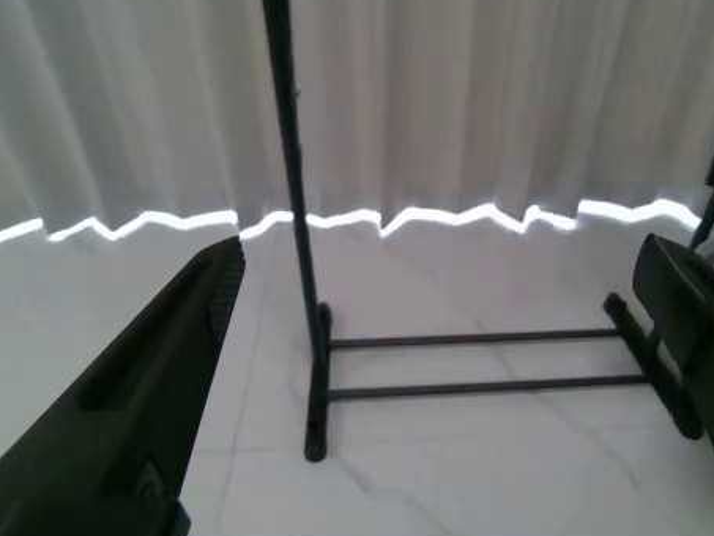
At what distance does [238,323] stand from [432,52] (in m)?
0.840

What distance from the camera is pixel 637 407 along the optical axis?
38.51 inches

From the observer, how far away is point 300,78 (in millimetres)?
1334

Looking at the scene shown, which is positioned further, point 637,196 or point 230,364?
point 637,196

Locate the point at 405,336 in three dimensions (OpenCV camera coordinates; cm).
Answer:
(11.7, 15.8, 117.0)

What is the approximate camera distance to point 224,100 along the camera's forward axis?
4.459ft

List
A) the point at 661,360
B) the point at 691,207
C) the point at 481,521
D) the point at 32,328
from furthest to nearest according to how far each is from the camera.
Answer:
1. the point at 691,207
2. the point at 32,328
3. the point at 661,360
4. the point at 481,521

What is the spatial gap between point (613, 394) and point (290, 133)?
82.0cm

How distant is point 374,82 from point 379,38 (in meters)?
0.109

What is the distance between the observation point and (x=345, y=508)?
0.855m

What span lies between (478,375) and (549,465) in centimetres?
23.3

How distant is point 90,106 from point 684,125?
1.659 metres

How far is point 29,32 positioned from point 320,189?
79.7 centimetres

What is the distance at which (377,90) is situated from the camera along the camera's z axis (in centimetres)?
134.1

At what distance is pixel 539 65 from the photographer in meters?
1.289

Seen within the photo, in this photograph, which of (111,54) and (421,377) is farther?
(111,54)

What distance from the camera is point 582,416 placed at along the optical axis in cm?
96.8

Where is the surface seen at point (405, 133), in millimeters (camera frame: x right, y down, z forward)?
(142, -380, 1421)

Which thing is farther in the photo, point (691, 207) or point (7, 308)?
point (691, 207)

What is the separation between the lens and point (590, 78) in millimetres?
1306

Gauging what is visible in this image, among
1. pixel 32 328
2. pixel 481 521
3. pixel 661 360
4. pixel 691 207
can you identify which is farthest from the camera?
pixel 691 207

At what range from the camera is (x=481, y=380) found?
1.053 meters

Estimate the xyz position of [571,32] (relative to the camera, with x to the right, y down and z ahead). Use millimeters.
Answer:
(554, -608, 1254)
